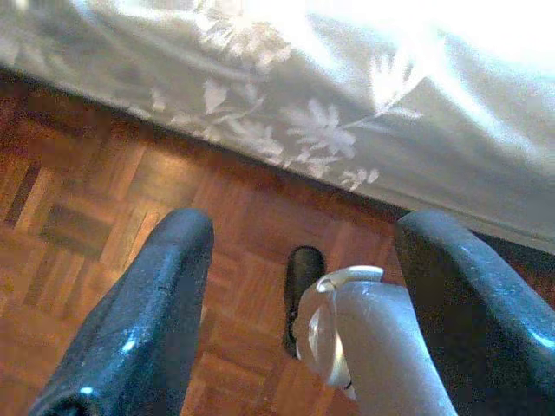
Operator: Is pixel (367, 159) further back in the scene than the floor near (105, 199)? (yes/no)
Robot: No.
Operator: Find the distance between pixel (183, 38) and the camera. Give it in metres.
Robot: Approximately 0.284 metres.
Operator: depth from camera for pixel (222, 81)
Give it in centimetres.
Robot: Approximately 32.4 centimetres.
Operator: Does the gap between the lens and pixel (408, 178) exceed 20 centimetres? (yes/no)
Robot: Yes.
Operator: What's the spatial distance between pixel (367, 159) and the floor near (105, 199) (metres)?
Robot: Approximately 0.527 metres.
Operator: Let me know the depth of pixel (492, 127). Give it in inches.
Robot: Approximately 10.0 inches.
